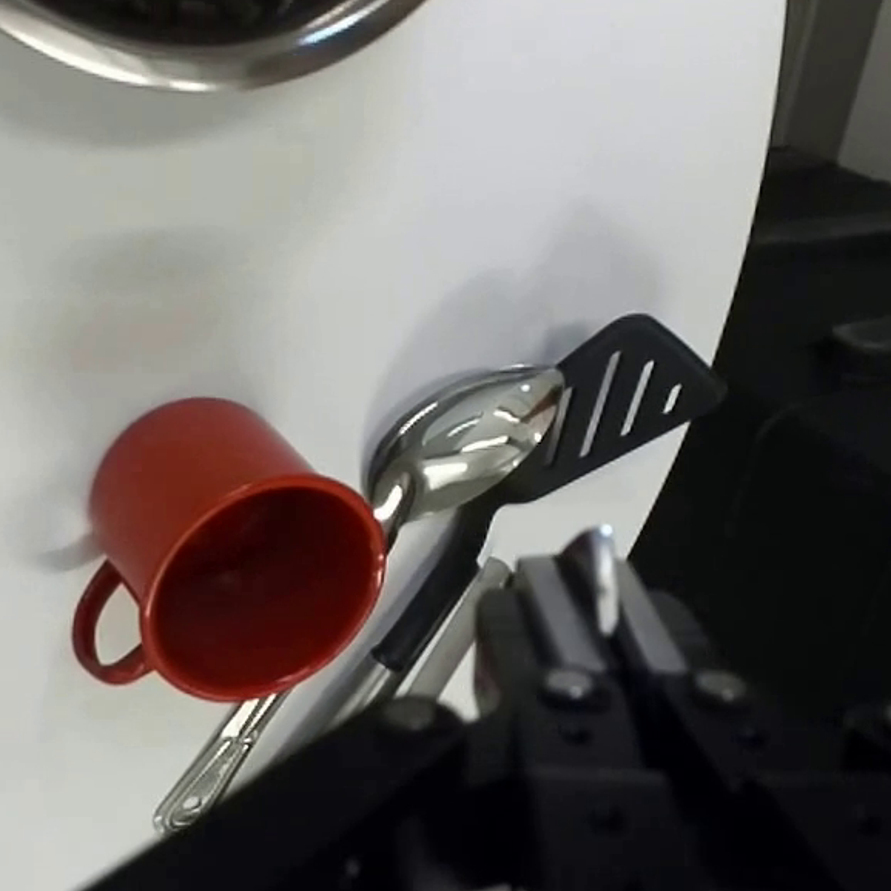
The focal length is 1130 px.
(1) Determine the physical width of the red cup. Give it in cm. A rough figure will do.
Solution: 10 cm.
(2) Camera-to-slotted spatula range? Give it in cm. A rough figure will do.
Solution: 45 cm.
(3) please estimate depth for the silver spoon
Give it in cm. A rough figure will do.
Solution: 16 cm.
